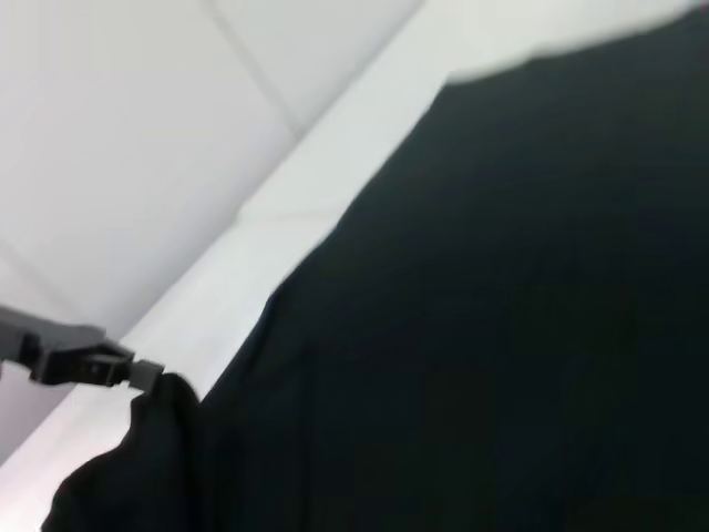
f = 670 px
Out of the surface at (427, 337) and the surface at (17, 505), which is closer in?
[a] the surface at (427, 337)
[b] the surface at (17, 505)
[a] the surface at (427, 337)
Out of the surface at (207, 353) and the shirt seen at (499, 311), which is closer in?
[a] the surface at (207, 353)
[b] the shirt seen at (499, 311)
[b] the shirt seen at (499, 311)
Out of the surface at (259, 472) and the surface at (456, 439), which is closer in?
[a] the surface at (259, 472)
[b] the surface at (456, 439)
[b] the surface at (456, 439)
Out of the surface at (330, 356) and the surface at (357, 513), which is closer in?
[a] the surface at (330, 356)
[b] the surface at (357, 513)
[b] the surface at (357, 513)
Let me check the distance from the surface at (17, 505) to the shirt seen at (499, 311).
[a] 30 cm
[b] 50 cm
[b] 50 cm
